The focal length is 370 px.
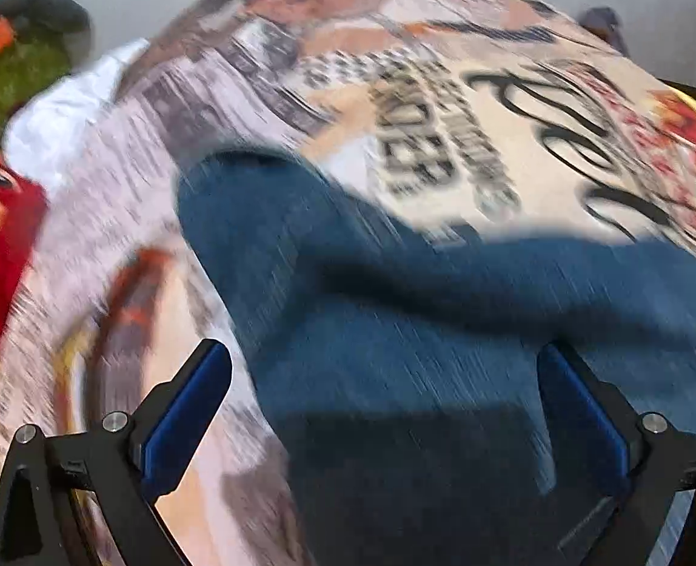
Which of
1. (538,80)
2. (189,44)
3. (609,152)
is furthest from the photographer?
(189,44)

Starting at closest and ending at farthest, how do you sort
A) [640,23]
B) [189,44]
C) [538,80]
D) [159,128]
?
1. [538,80]
2. [159,128]
3. [189,44]
4. [640,23]

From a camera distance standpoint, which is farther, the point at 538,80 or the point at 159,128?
the point at 159,128

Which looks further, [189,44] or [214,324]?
[189,44]

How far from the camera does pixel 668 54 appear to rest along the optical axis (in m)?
1.032

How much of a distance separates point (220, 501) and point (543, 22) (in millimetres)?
661

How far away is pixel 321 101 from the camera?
32.9 centimetres

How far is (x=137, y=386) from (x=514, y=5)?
66.6 centimetres

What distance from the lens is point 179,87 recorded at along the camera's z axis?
0.335m

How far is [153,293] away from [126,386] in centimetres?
6.6

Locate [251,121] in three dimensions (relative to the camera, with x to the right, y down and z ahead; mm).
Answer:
(-100, -159, 341)

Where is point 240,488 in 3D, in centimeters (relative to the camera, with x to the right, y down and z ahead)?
(-6.2, 11.6, 18.2)

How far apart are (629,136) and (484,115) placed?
0.439 feet

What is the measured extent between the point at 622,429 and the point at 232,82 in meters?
0.420

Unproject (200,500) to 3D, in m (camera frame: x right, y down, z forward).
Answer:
(-0.088, 0.129, 0.180)

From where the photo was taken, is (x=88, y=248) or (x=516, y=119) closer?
(x=516, y=119)

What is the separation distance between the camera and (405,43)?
13.31 inches

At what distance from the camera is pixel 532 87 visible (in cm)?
24.3

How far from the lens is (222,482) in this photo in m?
0.184

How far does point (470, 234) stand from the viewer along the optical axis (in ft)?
0.641

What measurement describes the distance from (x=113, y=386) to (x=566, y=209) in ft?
0.994

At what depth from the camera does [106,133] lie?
33.1 centimetres

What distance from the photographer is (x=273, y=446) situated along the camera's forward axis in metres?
0.190
